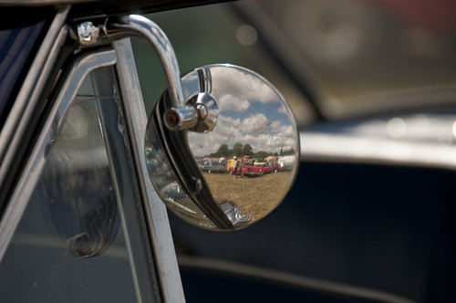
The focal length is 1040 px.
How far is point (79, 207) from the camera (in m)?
0.822
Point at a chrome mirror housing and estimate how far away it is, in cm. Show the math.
Location: (215, 139)
Edges: (133, 15), (264, 215)
Size in the image = √((264 − 133)² + (215 − 15)²) = 239 px
True size ≈ 17.5 cm
Distance from the camera = focal length × true size ÷ size in the image = 1040 × 17.5 ÷ 239 = 76.2 cm
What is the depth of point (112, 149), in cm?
86.7
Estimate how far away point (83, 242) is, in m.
0.828
